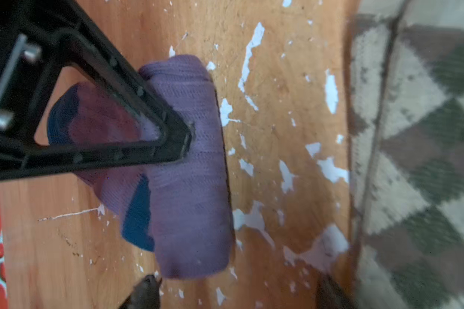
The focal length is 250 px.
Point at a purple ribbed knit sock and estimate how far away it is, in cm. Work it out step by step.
Pixel: (191, 224)
Edge pixels: (145, 171), (225, 162)
Size in pixels = sqrt((225 - 145)**2 + (171 - 162)**2) = 81 px
Actual size ~ 4.1 cm
Distance = focal length * actual size / size in pixels = 250 * 4.1 / 81 = 12.7 cm
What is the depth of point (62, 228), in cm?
28.3
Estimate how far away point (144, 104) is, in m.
0.11
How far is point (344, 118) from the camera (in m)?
0.10
